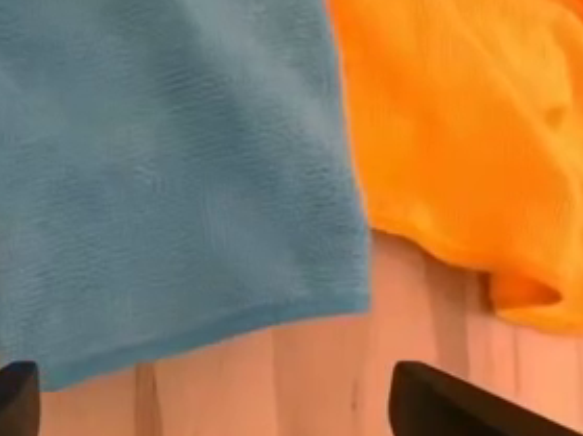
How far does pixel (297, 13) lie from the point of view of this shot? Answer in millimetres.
229
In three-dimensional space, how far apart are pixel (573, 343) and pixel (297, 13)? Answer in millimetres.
198
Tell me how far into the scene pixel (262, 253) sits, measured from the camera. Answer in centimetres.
20.9
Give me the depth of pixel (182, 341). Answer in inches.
8.0
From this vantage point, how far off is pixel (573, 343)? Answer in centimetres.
32.6
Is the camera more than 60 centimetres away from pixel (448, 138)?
no
